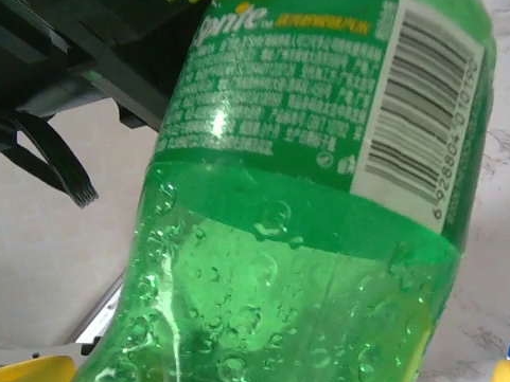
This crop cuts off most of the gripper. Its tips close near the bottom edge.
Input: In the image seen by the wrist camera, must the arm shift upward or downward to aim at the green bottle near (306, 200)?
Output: up
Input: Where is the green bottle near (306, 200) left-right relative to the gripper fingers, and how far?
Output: right by 3 millimeters
